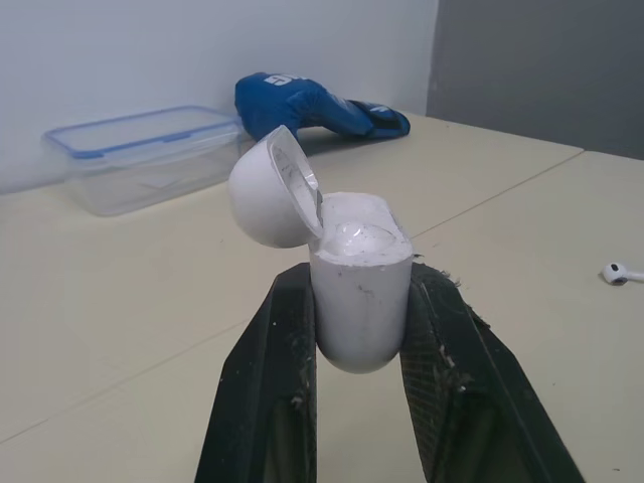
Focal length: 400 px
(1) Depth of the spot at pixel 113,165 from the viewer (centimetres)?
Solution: 40.0
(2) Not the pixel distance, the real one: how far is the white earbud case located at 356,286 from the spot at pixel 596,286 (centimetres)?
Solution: 30.0
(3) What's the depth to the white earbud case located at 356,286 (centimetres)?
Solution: 7.2
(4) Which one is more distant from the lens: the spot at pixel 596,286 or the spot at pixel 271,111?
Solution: spot at pixel 271,111
